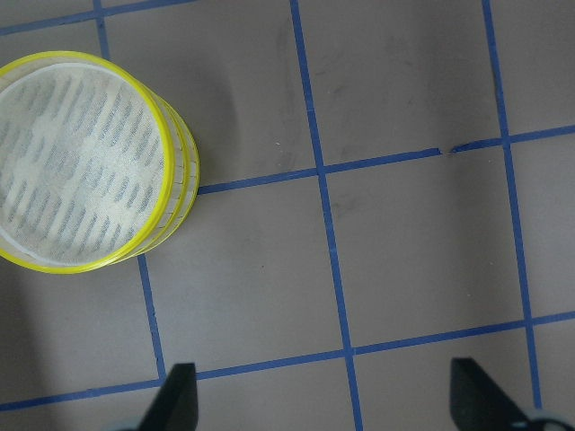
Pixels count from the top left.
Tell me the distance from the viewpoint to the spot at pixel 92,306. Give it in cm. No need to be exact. 54
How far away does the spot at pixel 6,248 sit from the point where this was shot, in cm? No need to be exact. 43
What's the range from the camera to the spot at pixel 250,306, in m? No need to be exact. 0.54
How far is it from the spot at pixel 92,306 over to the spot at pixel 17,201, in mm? 168
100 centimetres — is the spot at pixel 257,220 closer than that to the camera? yes
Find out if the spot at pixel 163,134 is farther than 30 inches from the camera no
